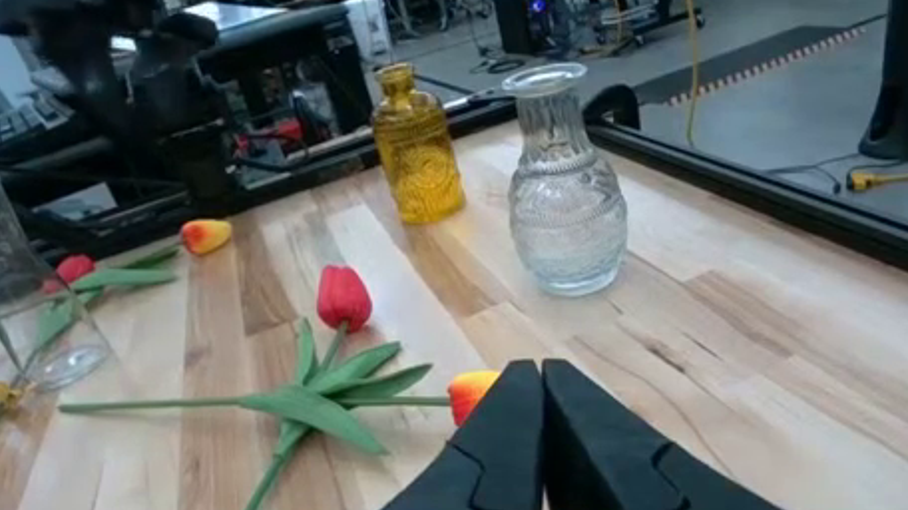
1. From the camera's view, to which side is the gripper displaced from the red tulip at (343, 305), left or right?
right
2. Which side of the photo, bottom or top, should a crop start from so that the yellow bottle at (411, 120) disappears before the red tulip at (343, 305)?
top
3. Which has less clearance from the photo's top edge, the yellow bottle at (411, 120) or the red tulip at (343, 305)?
the yellow bottle
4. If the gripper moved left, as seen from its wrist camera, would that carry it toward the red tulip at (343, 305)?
yes
